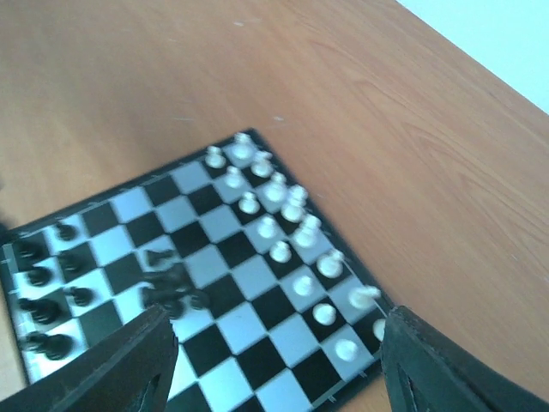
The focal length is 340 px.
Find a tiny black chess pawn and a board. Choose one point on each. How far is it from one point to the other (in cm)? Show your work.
Tiny black chess pawn: pixel (45, 311), depth ≈ 26.4 cm
Board: pixel (256, 352), depth ≈ 27.0 cm
Gap across the image ≈ 17.1 cm
Depth gap = 27.0 - 26.4 = 0.6 cm
Straight-line distance = sqrt(gap across the image^2 + depth gap^2) = sqrt(17.1^2 + 0.6^2) = 17.1 cm
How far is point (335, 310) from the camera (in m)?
0.290
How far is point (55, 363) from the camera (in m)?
0.255
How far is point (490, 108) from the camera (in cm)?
46.3
